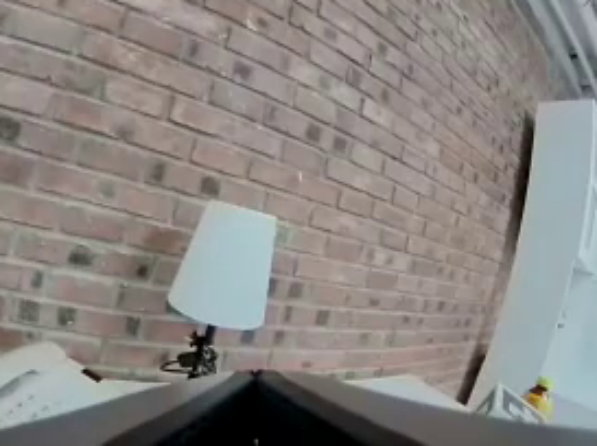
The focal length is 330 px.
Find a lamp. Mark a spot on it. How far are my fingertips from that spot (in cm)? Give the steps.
Where the fingertips would meet: pixel (284, 364), depth: about 11.0 cm
Lamp: pixel (226, 272), depth: about 47.0 cm
Ahead = object depth - fingertip depth = 47.0 - 11.0 = 36.0 cm
Right of the fingertips: about -5.9 cm
Down from the fingertips: about 3.3 cm
Distance = sqrt(ahead^2 + right^2 + down^2) = sqrt(36.0^2 + (-5.9)^2 + 3.3^2) = 36.6 cm
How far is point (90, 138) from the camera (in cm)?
51.4
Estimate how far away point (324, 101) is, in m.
0.727
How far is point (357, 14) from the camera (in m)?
0.748
